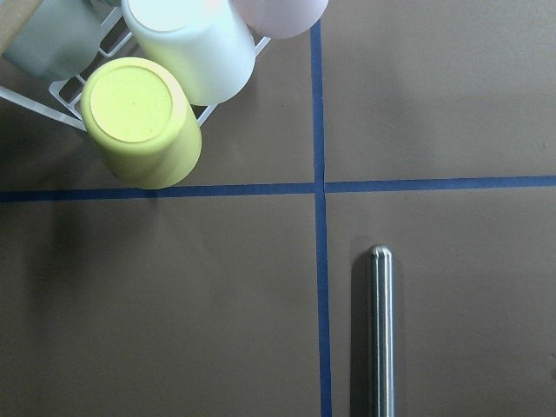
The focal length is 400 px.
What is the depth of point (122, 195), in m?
0.379
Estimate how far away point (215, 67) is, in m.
0.257
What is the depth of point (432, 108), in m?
0.370
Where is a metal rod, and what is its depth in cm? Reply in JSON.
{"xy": [380, 269], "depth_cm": 35.4}
